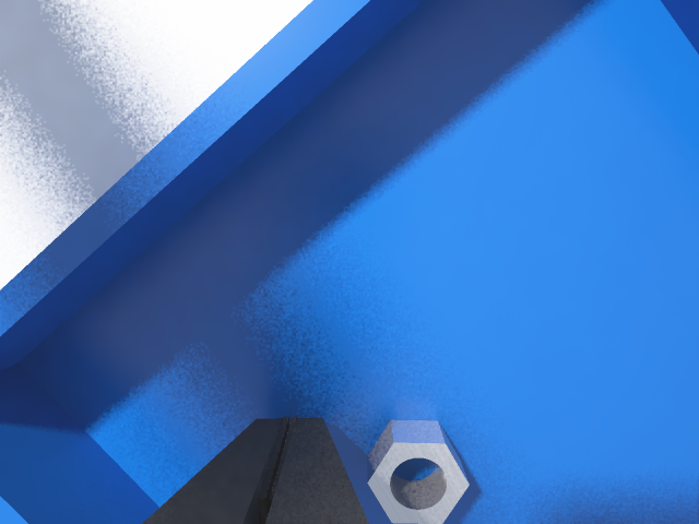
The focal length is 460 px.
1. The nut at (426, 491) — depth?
14.2 centimeters
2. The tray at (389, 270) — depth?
13.8 centimeters
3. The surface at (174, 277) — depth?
14.0 centimeters
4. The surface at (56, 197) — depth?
14.0 centimeters
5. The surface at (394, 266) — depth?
13.8 centimeters
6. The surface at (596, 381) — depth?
14.2 centimeters
